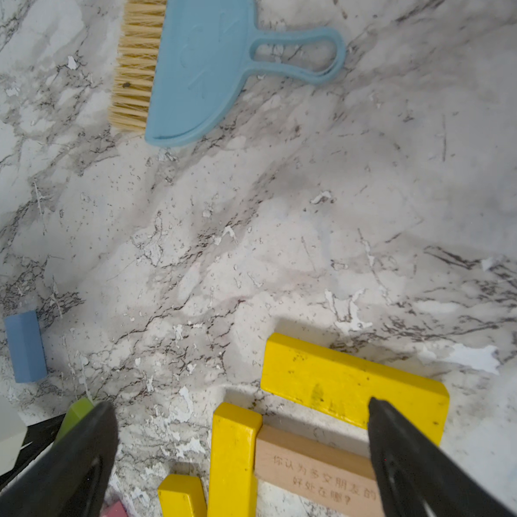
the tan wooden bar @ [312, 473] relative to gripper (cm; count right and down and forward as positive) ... [4.4, 9.2, 3.5]
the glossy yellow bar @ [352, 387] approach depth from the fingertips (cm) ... 4.6
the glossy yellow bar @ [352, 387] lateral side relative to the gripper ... right
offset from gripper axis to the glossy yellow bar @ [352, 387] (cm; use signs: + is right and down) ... [6.1, 3.9]
